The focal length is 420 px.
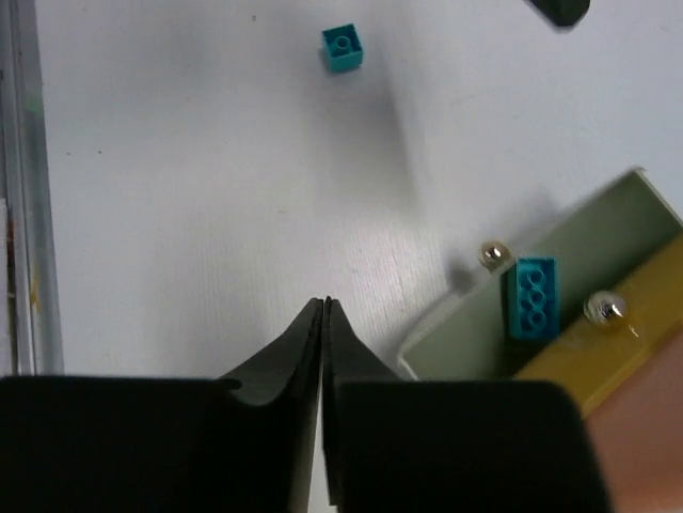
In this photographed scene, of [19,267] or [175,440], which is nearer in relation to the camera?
[175,440]

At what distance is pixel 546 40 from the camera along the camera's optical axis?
0.414 meters

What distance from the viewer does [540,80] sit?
0.406m

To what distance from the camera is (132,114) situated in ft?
1.276

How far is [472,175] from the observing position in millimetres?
388

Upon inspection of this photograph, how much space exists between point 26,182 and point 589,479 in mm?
470

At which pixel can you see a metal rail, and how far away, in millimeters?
(21, 192), 374 millimeters

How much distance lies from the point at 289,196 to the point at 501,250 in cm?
18.7

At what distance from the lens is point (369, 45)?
40.7 centimetres

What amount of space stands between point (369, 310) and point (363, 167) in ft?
0.431

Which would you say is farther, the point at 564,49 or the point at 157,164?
the point at 564,49

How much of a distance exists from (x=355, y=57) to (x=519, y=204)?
8.01 inches

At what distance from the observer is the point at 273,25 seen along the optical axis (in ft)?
1.341

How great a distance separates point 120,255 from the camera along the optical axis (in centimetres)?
36.6

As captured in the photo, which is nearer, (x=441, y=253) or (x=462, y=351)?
(x=462, y=351)

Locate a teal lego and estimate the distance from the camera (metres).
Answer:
(533, 297), 0.282 metres

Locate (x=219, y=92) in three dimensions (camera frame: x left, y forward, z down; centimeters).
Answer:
(11.7, 39.5, -16.2)

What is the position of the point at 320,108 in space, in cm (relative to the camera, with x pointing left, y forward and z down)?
(2.0, 39.5, -14.6)

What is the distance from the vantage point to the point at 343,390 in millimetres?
34
